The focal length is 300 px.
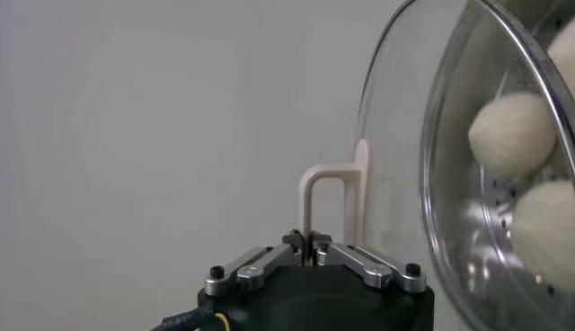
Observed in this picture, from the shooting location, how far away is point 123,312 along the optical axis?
0.609 metres

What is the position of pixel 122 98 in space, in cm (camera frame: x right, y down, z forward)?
(-31.1, -12.9, 54.4)

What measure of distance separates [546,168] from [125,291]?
707 mm

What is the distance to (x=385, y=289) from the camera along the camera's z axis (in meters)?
0.151

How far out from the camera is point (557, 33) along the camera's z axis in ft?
0.869

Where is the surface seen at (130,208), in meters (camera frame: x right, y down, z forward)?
(-0.312, 0.078, 0.573)

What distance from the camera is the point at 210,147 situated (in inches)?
21.88

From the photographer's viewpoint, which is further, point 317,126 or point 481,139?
point 317,126

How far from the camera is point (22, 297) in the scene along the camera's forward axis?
23.70 inches

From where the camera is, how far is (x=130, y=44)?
0.532 metres

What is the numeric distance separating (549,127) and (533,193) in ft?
0.206

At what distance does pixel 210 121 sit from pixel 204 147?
1.91 inches

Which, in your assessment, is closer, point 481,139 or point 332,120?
point 481,139

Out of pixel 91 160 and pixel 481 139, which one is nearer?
pixel 481 139

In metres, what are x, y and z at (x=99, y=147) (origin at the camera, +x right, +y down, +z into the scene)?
(-0.362, -0.039, 0.555)

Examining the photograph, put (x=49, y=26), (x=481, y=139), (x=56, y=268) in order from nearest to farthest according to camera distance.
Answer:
(x=481, y=139) < (x=49, y=26) < (x=56, y=268)

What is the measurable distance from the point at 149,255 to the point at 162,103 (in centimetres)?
30.0

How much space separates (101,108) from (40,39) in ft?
0.517

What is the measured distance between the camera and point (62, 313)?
609 mm

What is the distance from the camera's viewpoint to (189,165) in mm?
560

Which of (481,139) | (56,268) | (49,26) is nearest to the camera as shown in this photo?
(481,139)

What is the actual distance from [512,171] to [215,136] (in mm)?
451

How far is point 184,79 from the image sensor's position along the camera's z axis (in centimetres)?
54.0
